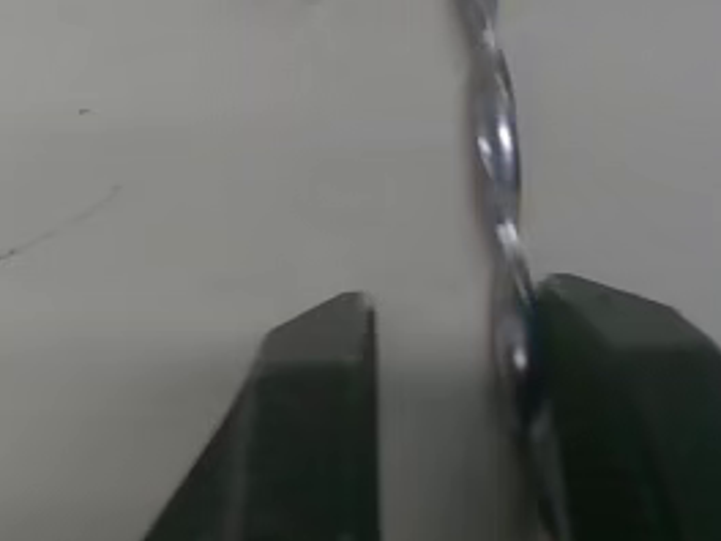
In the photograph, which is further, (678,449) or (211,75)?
(211,75)

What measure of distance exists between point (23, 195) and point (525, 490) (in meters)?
0.059

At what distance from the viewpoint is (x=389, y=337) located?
104 millimetres

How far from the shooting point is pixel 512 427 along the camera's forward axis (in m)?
0.099

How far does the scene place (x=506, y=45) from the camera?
0.109m

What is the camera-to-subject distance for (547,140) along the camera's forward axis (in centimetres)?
10.6

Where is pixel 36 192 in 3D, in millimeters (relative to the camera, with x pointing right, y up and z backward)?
(-34, 8, -112)

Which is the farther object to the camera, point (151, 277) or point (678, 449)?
point (151, 277)

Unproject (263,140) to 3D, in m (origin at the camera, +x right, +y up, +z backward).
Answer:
(-0.010, 0.013, -0.110)

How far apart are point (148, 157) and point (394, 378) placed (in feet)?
0.114

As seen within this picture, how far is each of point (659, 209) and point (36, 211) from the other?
6.3 centimetres

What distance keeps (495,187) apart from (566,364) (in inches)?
0.95

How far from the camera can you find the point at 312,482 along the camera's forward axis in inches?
2.74

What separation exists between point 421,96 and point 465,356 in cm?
2.7

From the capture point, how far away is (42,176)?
0.368 feet

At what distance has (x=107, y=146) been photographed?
4.41 inches

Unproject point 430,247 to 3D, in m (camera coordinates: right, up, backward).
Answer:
(0.007, 0.002, -0.106)

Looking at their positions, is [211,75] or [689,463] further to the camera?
[211,75]

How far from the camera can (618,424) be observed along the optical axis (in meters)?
0.075

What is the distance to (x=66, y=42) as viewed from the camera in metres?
0.114

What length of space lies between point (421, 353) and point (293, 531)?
0.125 ft
